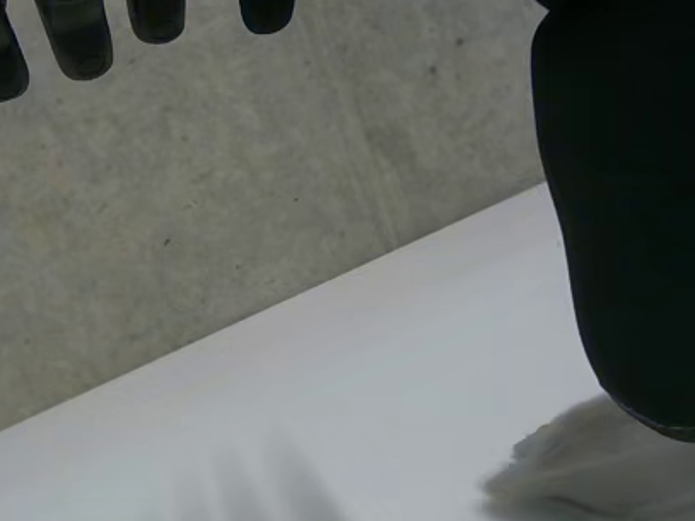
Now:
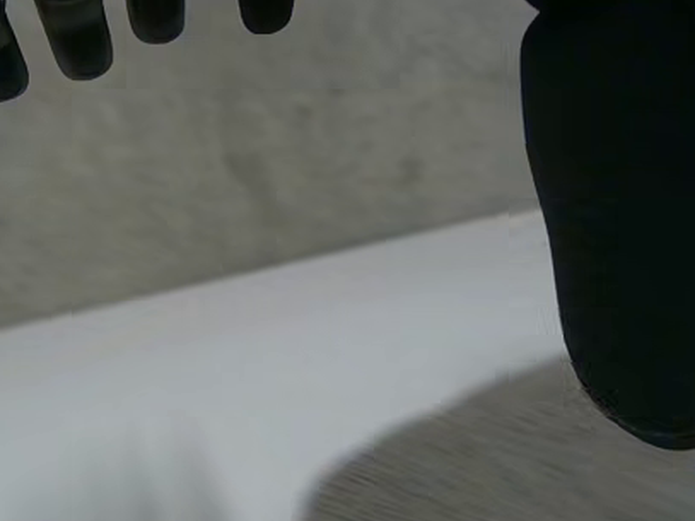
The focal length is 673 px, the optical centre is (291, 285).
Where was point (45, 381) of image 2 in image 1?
[258, 377]
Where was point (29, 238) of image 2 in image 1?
[197, 251]
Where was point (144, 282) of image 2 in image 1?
[310, 273]
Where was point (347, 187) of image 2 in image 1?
[489, 137]
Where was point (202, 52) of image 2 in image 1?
[324, 34]
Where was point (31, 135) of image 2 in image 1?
[182, 152]
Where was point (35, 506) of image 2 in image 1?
[313, 481]
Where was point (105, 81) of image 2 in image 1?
[239, 84]
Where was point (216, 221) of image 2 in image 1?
[367, 198]
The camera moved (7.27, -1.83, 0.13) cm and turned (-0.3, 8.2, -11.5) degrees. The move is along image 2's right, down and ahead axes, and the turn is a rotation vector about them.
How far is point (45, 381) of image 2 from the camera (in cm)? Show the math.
In image 1: (258, 377)
Lens distortion: small
Without the rotation = (258, 377) rotated by (0.3, -8.2, 11.5) degrees = (143, 357)
Disparity in x = 143 - 45 = 98 px
Pixels from centre = 143 - 291 = -148 px
Depth = (focal length * move right - pixels from centre * move ahead) / disparity = (673 * 7.27 - (-148) * 0.13) / 98 = (4892.71 - (-19.24)) / 98 = 4911.95 / 98 = 50.1 cm
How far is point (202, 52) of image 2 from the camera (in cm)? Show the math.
In image 1: (324, 34)
Lens distortion: small
Without the rotation = (324, 34) rotated by (0.3, -8.2, 11.5) degrees = (278, 33)
Disparity in x = 278 - 202 = 76 px
Pixels from centre = 278 - 291 = -13 px
Depth = (focal length * move right - pixels from centre * move ahead) / disparity = (673 * 7.27 - (-13) * 0.13) / 76 = (4892.71 - (-1.69)) / 76 = 4894.4 / 76 = 64.4 cm
